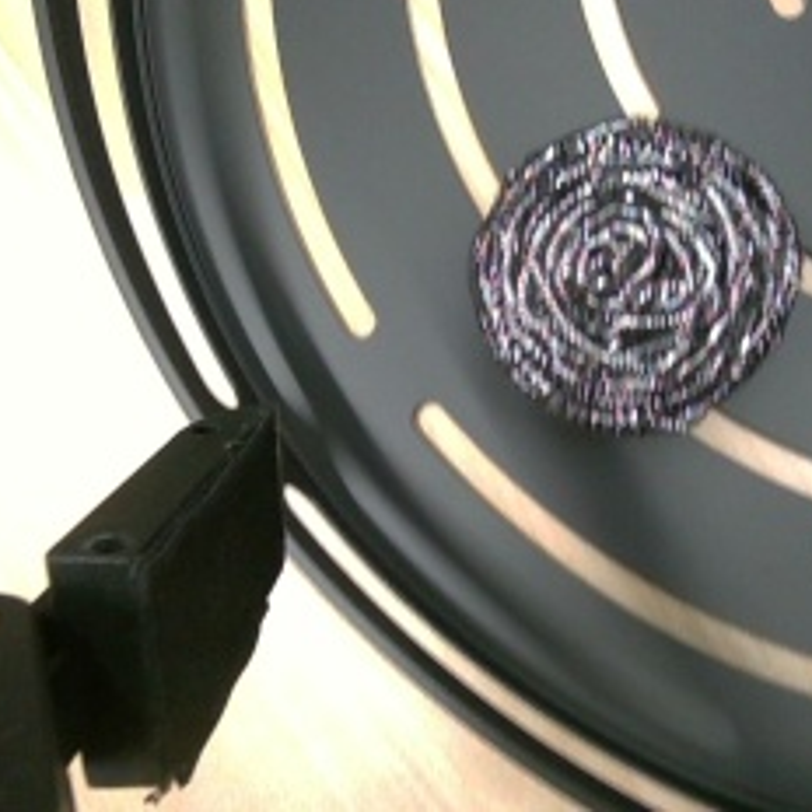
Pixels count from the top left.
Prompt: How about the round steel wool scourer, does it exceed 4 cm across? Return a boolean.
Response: True

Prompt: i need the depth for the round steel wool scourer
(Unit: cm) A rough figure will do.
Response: Around 14 cm

